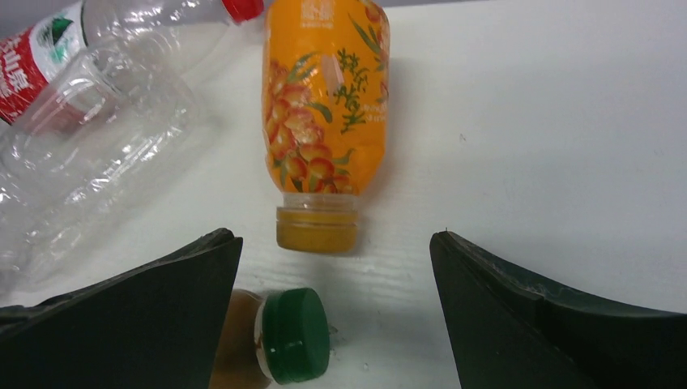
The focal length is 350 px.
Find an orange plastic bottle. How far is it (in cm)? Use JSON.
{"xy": [325, 61], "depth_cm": 14.6}
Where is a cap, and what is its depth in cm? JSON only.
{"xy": [294, 318], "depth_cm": 14.7}
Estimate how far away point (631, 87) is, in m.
0.18
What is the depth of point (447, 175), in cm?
19.0
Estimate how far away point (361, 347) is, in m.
0.18
